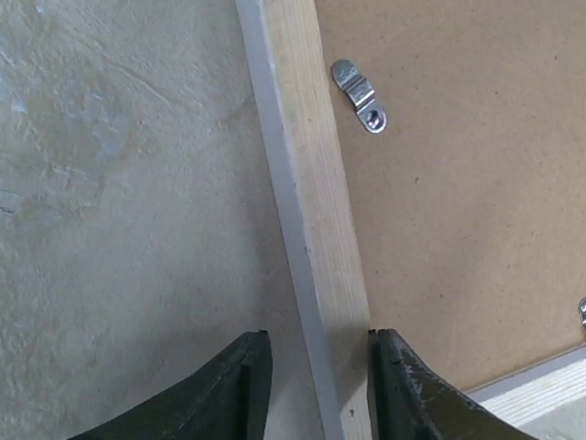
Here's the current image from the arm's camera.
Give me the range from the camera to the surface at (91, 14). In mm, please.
Roughly 141 mm.
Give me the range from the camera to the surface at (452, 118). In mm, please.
Roughly 171 mm.
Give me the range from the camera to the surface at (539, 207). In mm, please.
Roughly 181 mm.
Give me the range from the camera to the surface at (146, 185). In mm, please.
Roughly 147 mm.
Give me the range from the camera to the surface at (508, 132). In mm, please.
Roughly 176 mm.
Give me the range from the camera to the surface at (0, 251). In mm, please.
Roughly 138 mm.
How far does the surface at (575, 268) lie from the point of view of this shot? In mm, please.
Roughly 187 mm.
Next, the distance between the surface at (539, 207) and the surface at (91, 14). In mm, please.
Roughly 152 mm.
